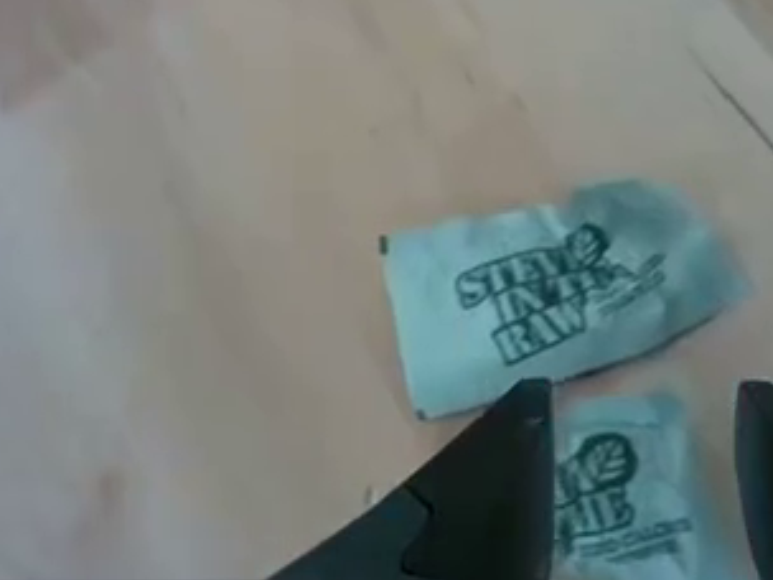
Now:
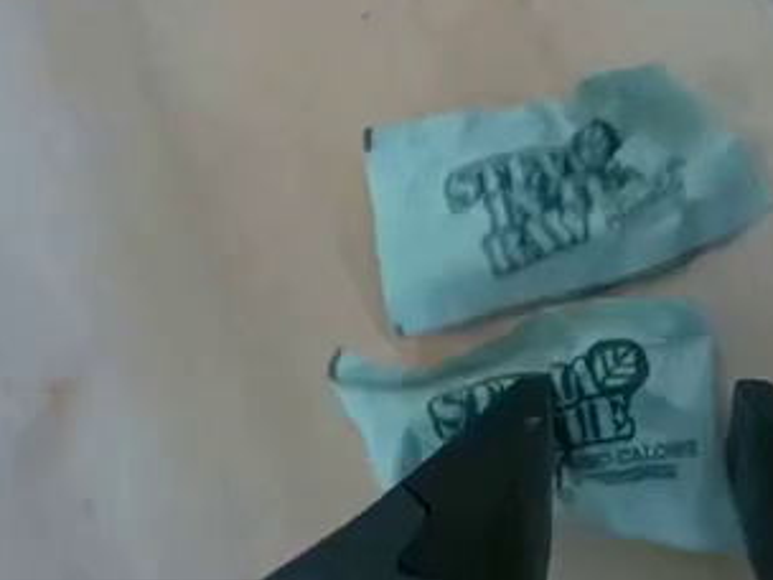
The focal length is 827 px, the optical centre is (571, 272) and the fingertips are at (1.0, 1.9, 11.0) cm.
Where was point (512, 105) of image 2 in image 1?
[511, 210]
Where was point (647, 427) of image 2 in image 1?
[644, 511]
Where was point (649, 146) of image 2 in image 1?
[634, 244]
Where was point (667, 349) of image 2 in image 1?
[653, 434]
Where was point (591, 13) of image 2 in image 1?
[573, 124]
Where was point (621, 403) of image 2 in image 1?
[618, 492]
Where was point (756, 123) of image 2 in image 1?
[725, 219]
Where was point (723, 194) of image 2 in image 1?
[700, 284]
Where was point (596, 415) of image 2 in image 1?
[596, 508]
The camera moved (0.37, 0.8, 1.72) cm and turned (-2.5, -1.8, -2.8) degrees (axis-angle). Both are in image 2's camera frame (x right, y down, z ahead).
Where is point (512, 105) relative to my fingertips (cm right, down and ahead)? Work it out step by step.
In image 1: (511, 210)
Lens distortion: small
Without the rotation = (511, 210) rotated by (2.5, 1.8, 2.8) degrees = (541, 171)
Parallax in y = 171 − 105 = 66 px
Pixels from centre = 171 − 272 = -101 px
Depth = (focal length × move down − pixels from centre × move ahead) / parallax = (827 × 0.8 − (-101) × 1.72) / 66 = (661.6 − (-173.72)) / 66 = 835.32 / 66 = 12.7 cm
Right of the camera = (x − centre x) × depth / focal length = (512 − 571) × 12.7 / 827 = -0.9 cm
Down from the camera = (y − centre y) × depth / focal length = (105 − 272) × 12.7 / 827 = -2.6 cm
Offset = (right, down, depth) − fingertips = (-0.9, -2.6, 12.7) − (1.0, 1.9, 11.0) = (-1.9, -4.5, 1.7) cm
Would closing now pinch that exact spot? no
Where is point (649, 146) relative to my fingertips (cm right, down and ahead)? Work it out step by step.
In image 1: (634, 244)
Lens distortion: small
Without the rotation = (634, 244) rotated by (2.5, 1.8, 2.8) degrees = (663, 211)
Parallax in y = 211 − 146 = 65 px
Pixels from centre = 211 − 272 = -61 px
Depth = (focal length × move down − pixels from centre × move ahead) / parallax = (827 × 0.8 − (-61) × 1.72) / 65 = (661.6 − (-104.92)) / 65 = 766.52 / 65 = 11.8 cm
Right of the camera = (x − centre x) × depth / focal length = (649 − 571) × 11.8 / 827 = 1.1 cm
Down from the camera = (y − centre y) × depth / focal length = (146 − 272) × 11.8 / 827 = -1.8 cm
Offset = (right, down, depth) − fingertips = (1.1, -1.8, 11.8) − (1.0, 1.9, 11.0) = (0.1, -3.7, 0.8) cm
Would closing now pinch that exact spot? no
